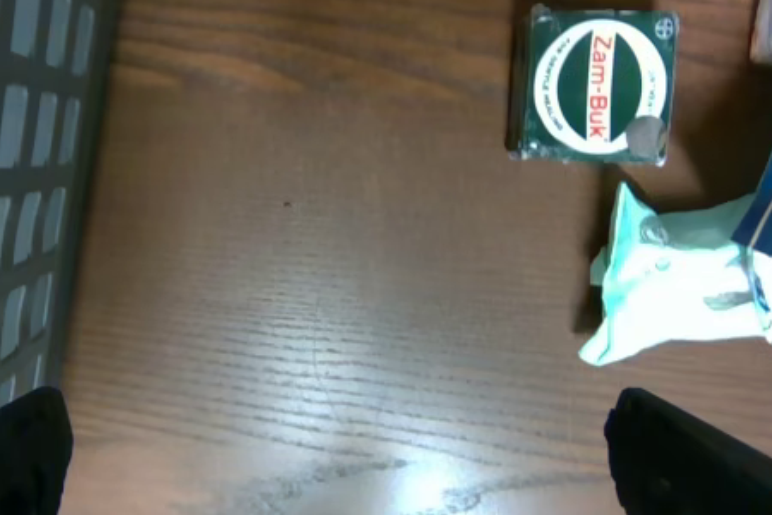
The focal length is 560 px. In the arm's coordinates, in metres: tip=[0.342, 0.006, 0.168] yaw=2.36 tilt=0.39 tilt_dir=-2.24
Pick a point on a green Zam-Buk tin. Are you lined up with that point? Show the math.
Green Zam-Buk tin: at (594, 66)
Going straight down, the gripper lands at: (346, 268)
Offset right in the image ≈ 0.102 m
Offset up in the image ≈ 0.092 m
Image right, in the arm's axes = (cos(yaw), sin(yaw)) = (cos(2.36), sin(2.36)) = (-0.710, 0.704)
Image up, in the arm's axes = (-sin(yaw), cos(yaw)) = (-0.704, -0.710)
Move = offset right × image right + offset up × image up = 0.102 × (-0.710, 0.704) + 0.092 × (-0.704, -0.710) = (-0.137, 0.006) m
New position = tip + move = (0.342, 0.006) + (-0.137, 0.006) = (0.205, 0.012) m
Length of the move = √((-0.137)² + 0.006²) = 0.137 m
Lined up (within 0.02 m)? 0.137 ≥ 0.02, so no
